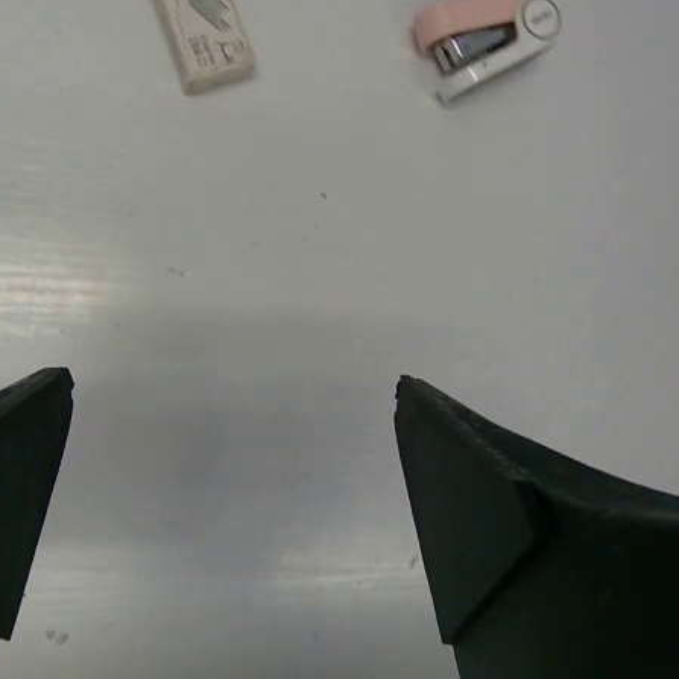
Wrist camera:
Report the distance the small white staple box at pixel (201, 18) lies ahead of the fingertips along the gripper's heading.
0.172 m
The small white staple box, left or right of the fingertips, and how much?
Left by 0.017 m
How far must you still advance to be level with the pink stapler?
0.193 m
Is the pink stapler located on the left relative to the gripper in this image?
No
